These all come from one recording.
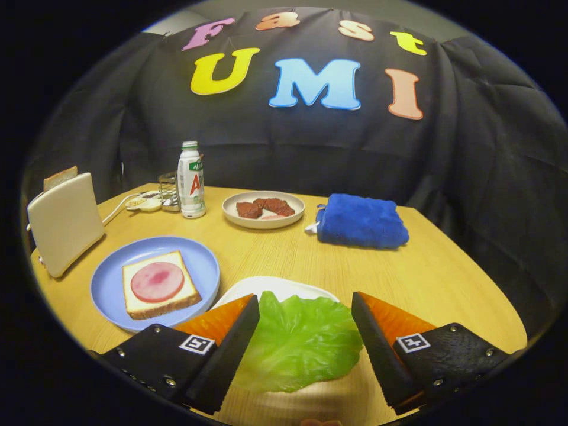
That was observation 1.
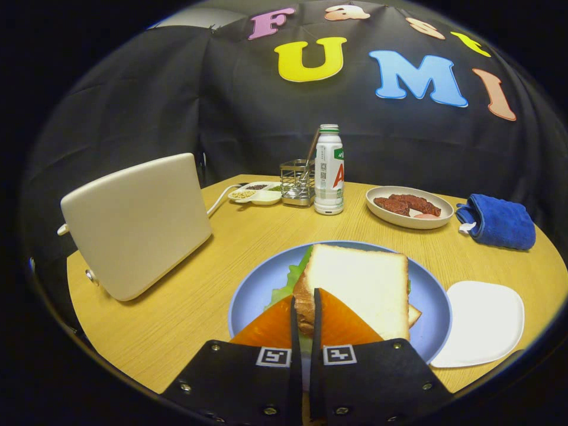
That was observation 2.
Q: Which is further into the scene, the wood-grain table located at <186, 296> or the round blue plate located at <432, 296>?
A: wood-grain table
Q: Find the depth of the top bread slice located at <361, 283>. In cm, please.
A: 13
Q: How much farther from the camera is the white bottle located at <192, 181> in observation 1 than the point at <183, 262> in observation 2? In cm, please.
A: 16
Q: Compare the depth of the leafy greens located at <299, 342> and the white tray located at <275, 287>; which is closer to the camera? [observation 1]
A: leafy greens
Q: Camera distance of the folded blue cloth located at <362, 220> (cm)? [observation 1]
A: 34
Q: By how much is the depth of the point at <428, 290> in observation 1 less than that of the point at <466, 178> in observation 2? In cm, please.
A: 25
